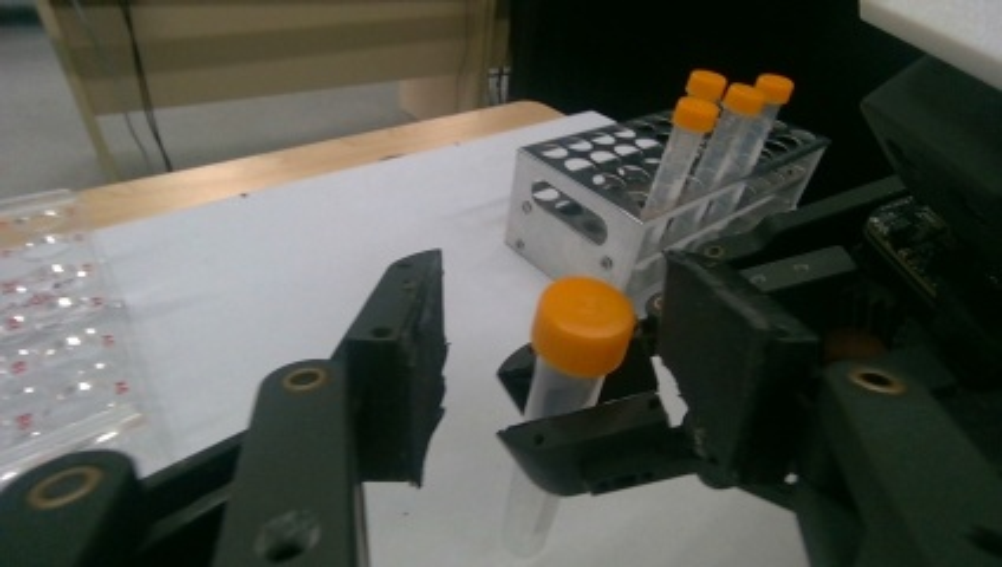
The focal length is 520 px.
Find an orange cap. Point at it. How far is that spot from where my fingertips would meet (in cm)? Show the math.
Where the fingertips would meet: at (546, 292), depth ≈ 11.2 cm
Orange cap: at (582, 324), depth ≈ 11.1 cm
Ahead = object depth − fingertip depth = 11.1 − 11.2 = -0.1 cm
Right of the fingertips ≈ 0.8 cm
Down from the fingertips ≈ 0.7 cm
Distance = √(ahead² + right² + down²) = √((-0.1)² + 0.8² + 0.7²) = 1.1 cm
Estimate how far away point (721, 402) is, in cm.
7.8
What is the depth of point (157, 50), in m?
1.22
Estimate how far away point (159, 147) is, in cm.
133.4
